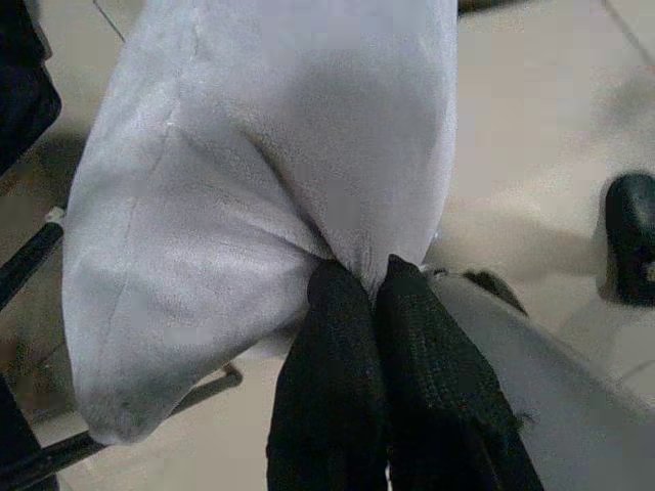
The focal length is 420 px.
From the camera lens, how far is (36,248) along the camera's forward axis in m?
0.373

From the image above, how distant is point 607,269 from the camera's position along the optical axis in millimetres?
589

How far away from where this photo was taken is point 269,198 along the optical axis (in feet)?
0.301

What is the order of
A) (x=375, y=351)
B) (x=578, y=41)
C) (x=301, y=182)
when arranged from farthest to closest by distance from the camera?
(x=578, y=41) → (x=301, y=182) → (x=375, y=351)

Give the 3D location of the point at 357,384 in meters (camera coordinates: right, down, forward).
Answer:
(0.004, 0.020, 0.061)

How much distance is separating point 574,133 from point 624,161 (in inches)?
3.01

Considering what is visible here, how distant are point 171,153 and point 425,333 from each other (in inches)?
2.61

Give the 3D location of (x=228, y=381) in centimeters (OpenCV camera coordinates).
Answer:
(-15.3, 20.6, 63.0)

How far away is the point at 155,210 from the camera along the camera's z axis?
0.094 metres

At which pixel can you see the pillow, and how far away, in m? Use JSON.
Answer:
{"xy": [257, 183], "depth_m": 0.091}

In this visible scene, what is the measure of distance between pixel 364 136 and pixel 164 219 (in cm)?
4.8

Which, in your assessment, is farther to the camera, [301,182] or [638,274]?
[638,274]

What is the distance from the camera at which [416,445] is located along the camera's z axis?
0.060m

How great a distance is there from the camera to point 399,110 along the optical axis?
0.098m

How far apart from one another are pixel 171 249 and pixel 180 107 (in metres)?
0.031

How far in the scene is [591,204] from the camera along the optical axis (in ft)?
1.885

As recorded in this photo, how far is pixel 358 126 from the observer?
3.62 inches
